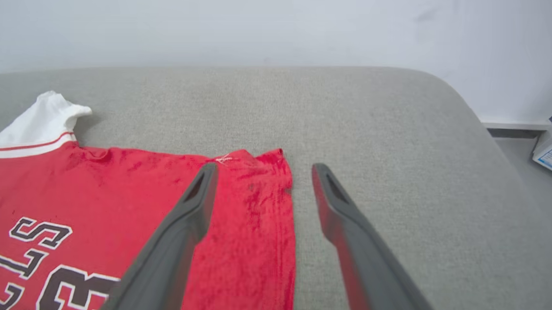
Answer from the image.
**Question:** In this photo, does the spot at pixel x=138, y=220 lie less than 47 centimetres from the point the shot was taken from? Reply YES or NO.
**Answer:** YES

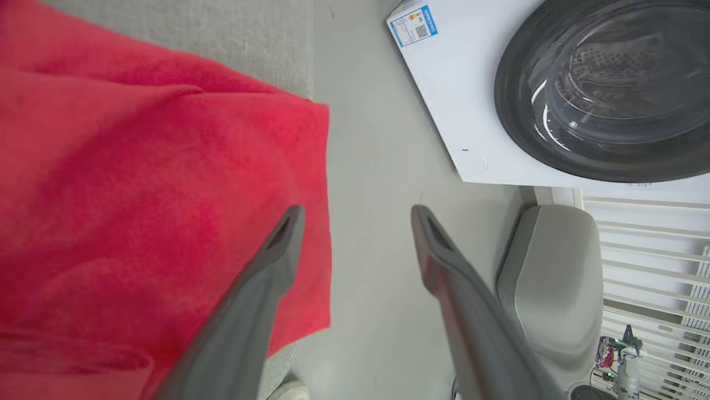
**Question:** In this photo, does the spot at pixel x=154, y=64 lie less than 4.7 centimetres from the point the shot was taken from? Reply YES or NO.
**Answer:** NO

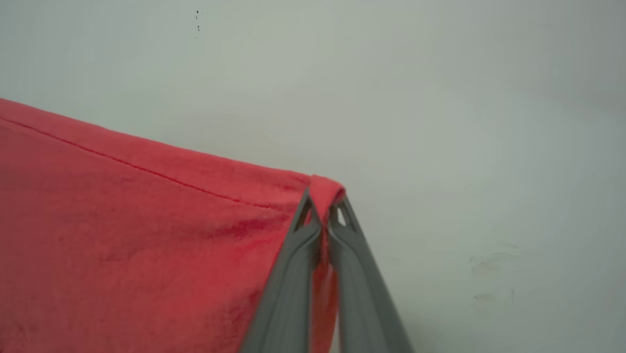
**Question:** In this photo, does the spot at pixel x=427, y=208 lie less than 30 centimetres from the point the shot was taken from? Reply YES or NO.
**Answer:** NO

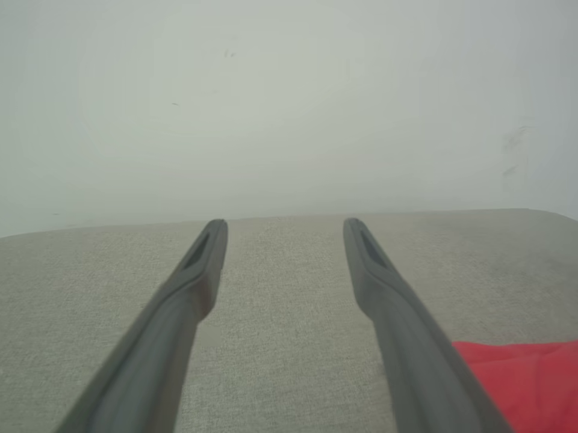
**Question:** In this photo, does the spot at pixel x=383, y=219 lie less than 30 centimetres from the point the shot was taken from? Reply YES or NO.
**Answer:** NO

